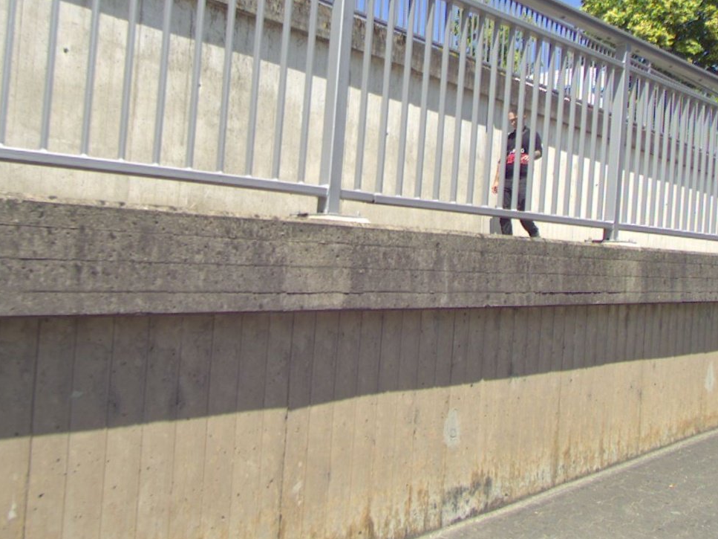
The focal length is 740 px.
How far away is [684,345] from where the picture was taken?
5.37 metres

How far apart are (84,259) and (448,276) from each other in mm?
1707

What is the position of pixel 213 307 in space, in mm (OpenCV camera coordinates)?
(-499, 124, 2481)

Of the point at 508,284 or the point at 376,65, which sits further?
the point at 508,284

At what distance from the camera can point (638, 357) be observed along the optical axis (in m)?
4.90

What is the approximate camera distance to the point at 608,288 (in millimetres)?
4382

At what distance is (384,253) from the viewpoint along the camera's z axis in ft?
10.1

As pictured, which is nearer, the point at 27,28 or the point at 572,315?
the point at 27,28

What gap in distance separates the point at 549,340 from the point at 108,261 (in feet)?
8.78

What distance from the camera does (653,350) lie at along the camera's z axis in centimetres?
505

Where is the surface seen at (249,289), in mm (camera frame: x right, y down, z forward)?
(-394, 67, 2590)

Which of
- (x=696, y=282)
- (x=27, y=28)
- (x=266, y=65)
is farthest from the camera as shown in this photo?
(x=696, y=282)

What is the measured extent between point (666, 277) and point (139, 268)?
372 centimetres

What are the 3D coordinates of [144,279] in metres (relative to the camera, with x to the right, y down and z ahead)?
(-0.69, 0.03, 2.31)

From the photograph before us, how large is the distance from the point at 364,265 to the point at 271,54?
875 millimetres

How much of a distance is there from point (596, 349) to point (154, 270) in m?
3.03

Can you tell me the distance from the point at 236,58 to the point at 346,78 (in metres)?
0.55

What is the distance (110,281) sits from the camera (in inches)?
88.3

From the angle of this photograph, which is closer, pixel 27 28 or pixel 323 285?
pixel 27 28

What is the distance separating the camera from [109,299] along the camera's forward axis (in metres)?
2.22

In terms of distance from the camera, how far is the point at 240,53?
268 cm

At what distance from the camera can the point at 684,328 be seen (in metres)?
5.36

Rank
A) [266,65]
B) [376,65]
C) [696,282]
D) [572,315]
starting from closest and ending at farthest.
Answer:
1. [266,65]
2. [376,65]
3. [572,315]
4. [696,282]
